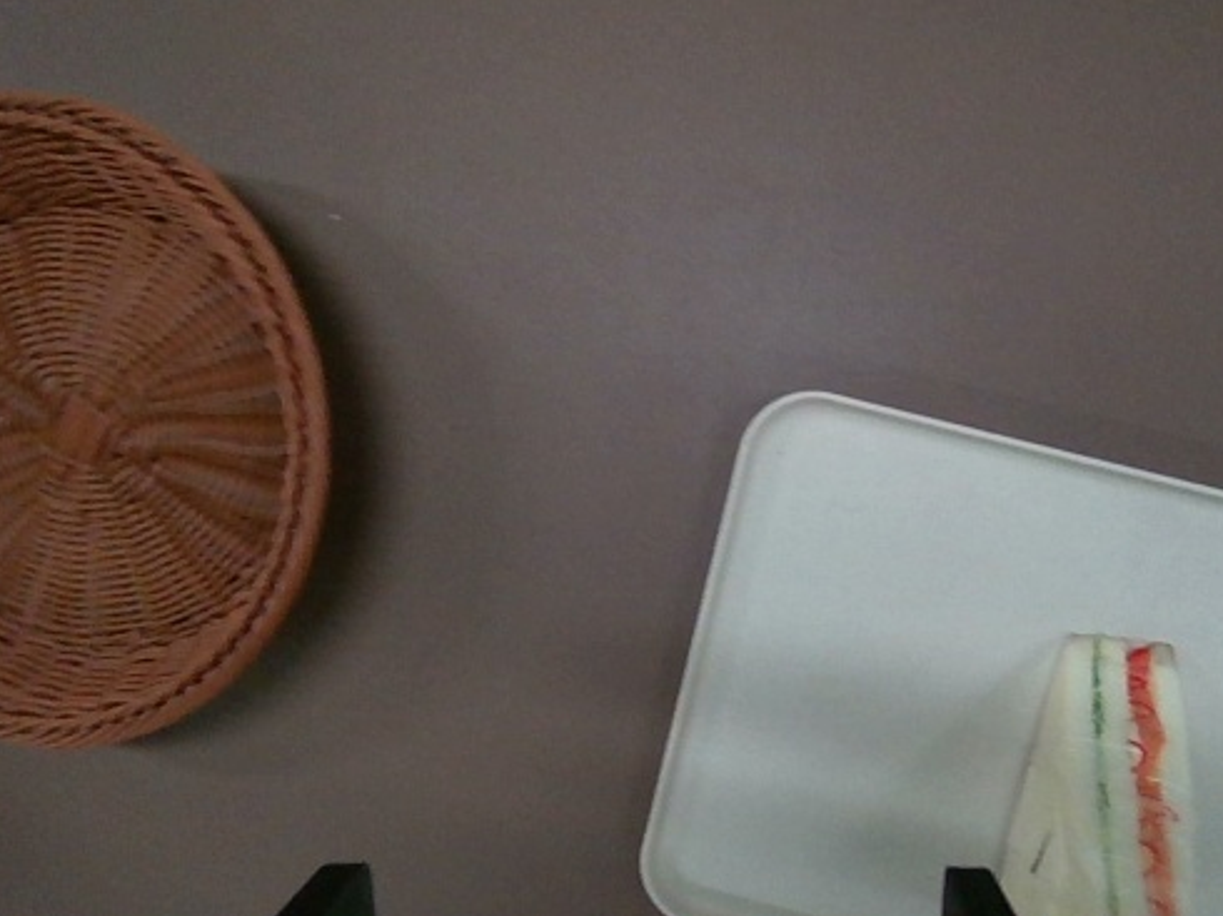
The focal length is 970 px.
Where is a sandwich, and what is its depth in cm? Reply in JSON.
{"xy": [1114, 807], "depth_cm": 44.6}
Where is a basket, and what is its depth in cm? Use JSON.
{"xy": [111, 418], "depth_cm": 47.5}
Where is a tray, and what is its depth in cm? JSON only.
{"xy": [882, 632], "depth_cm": 45.9}
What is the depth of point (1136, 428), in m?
0.438
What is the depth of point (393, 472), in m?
0.476
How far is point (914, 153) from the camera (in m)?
0.437
